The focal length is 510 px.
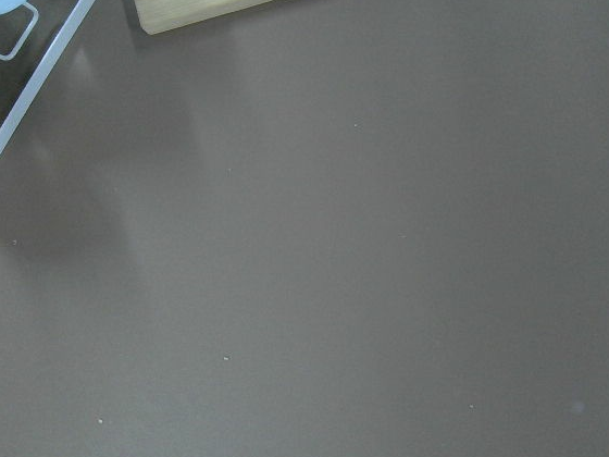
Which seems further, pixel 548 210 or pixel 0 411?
pixel 0 411

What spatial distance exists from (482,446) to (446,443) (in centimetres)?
2.7

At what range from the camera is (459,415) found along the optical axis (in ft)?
1.23

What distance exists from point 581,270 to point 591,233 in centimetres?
2.8

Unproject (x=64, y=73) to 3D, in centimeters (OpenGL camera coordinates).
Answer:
(-18.2, 11.8, -38.7)

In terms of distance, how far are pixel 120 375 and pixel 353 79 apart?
28.5 cm

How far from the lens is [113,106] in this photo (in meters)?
0.39

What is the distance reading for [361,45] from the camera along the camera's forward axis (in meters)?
0.37

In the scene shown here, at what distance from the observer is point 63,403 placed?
0.39 m

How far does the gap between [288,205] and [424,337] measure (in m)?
0.14

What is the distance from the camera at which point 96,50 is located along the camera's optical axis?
0.39 metres

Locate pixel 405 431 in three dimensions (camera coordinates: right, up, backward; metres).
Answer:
(0.075, -0.152, -0.377)

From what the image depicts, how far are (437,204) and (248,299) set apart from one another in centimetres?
15.8

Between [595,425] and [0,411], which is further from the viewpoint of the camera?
[0,411]

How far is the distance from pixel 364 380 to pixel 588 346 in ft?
0.55

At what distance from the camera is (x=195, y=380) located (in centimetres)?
38.5

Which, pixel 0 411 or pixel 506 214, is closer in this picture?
pixel 506 214

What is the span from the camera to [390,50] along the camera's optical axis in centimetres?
37.3

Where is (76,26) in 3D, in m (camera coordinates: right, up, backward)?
(-0.172, 0.152, -0.384)

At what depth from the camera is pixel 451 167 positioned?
0.37 meters

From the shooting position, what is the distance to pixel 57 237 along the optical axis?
39.0cm
